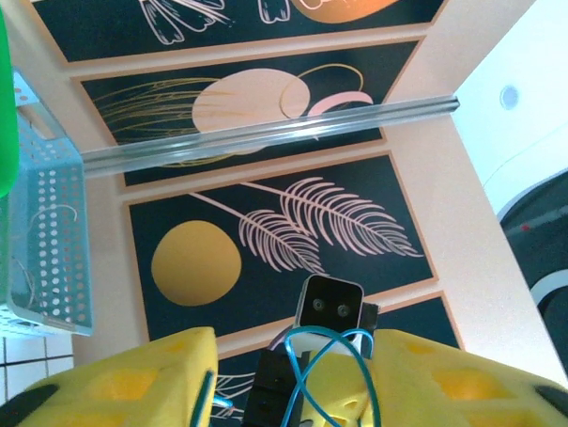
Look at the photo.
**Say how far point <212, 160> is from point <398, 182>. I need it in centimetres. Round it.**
44 centimeters

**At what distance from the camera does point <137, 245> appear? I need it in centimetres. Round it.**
77 centimeters

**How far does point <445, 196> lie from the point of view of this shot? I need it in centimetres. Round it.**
88 centimeters

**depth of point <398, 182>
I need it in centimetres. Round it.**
88 centimeters

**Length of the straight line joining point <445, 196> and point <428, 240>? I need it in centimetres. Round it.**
12 centimeters

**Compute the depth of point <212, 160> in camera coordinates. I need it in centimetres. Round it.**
84 centimeters

